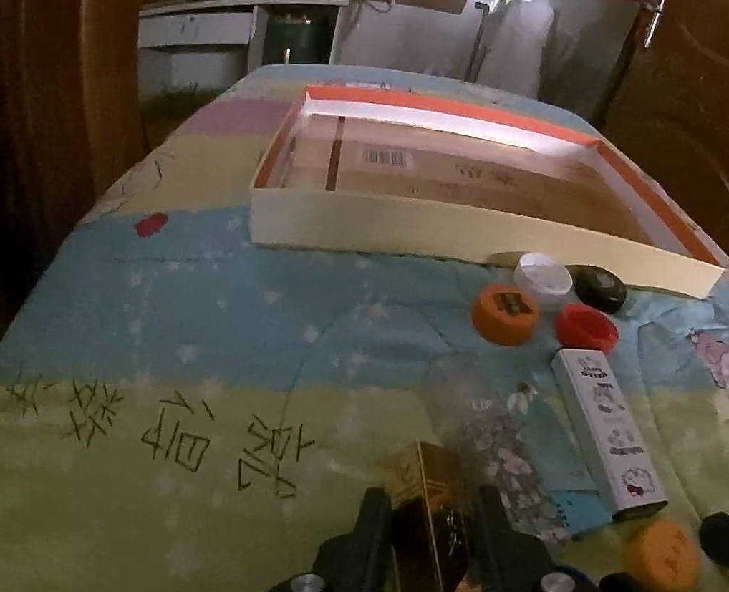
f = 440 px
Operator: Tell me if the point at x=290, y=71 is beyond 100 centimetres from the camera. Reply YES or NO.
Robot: NO.
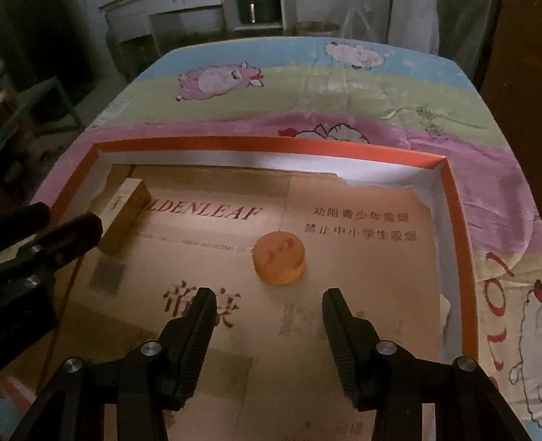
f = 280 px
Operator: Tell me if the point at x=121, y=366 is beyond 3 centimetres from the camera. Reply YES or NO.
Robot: YES.
